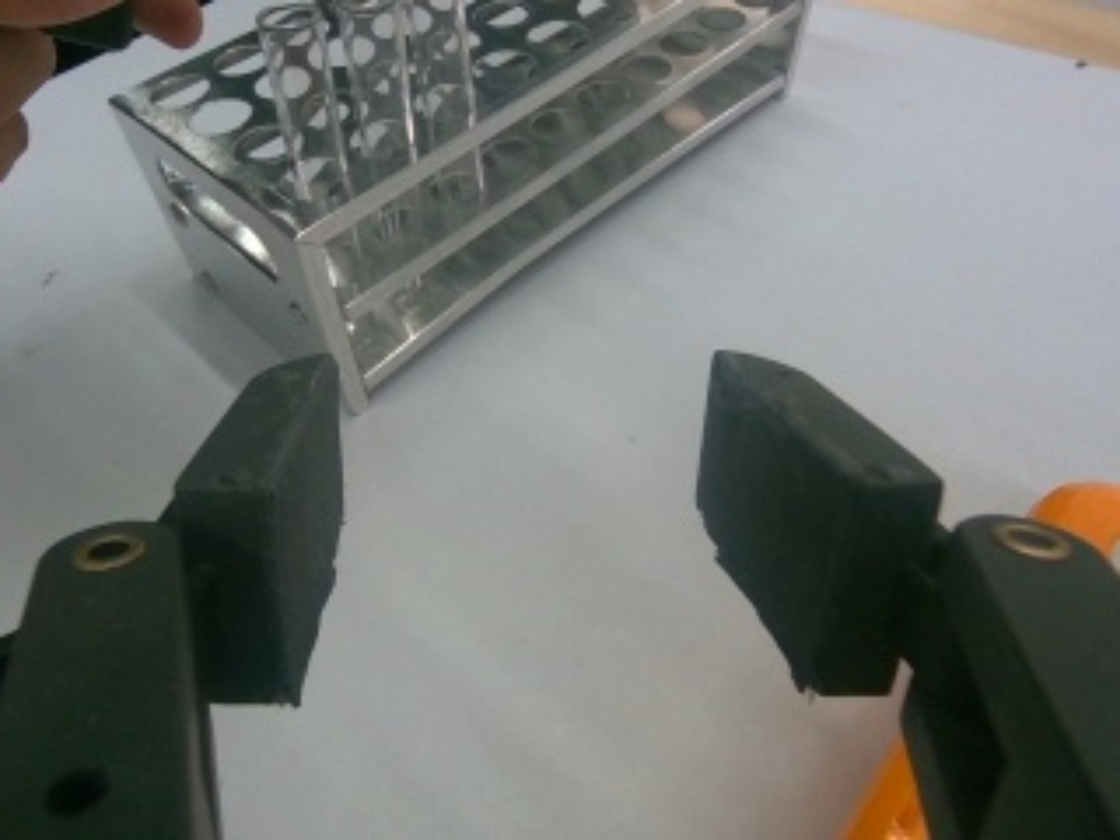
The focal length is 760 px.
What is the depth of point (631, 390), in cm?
24.0
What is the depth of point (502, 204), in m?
0.238
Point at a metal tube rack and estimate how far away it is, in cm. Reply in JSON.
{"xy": [673, 54], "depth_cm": 27.6}
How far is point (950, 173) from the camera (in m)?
0.291
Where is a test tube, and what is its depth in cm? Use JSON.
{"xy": [316, 155], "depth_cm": 20.3}
